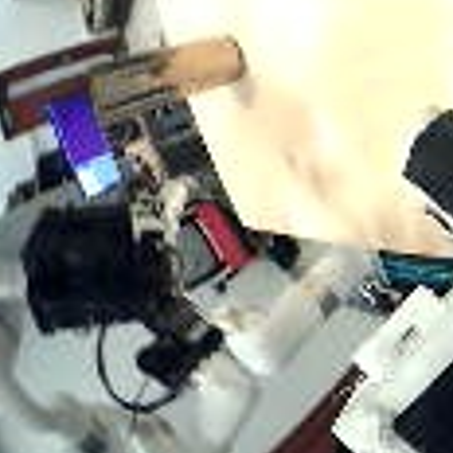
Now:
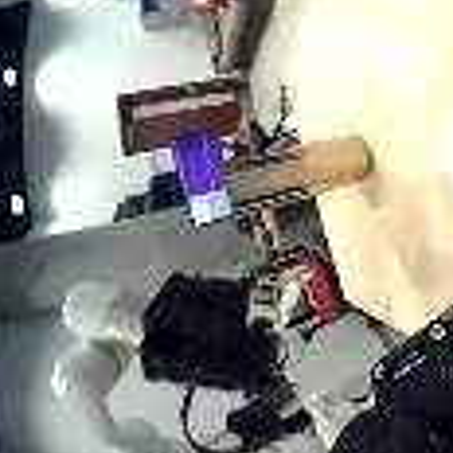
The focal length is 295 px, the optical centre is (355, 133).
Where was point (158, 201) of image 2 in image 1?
[46, 182]
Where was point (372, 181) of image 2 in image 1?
[247, 83]
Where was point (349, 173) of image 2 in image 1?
[222, 74]
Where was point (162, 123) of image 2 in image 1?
[39, 96]
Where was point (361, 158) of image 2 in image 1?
[234, 60]
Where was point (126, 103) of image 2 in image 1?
[1, 81]
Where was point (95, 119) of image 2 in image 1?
out of view
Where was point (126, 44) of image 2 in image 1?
out of view
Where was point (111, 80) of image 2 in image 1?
out of view
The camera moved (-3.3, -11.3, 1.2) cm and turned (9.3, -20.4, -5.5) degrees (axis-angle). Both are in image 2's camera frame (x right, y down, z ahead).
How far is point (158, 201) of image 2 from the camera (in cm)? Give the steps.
Same point in image 1: (46, 182)
Lens distortion: too large to triangulate
Estimated depth ≈ 275.1 cm
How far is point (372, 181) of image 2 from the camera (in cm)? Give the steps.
Same point in image 1: (247, 83)
Lens distortion: too large to triangulate
Estimated depth ≈ 62.6 cm
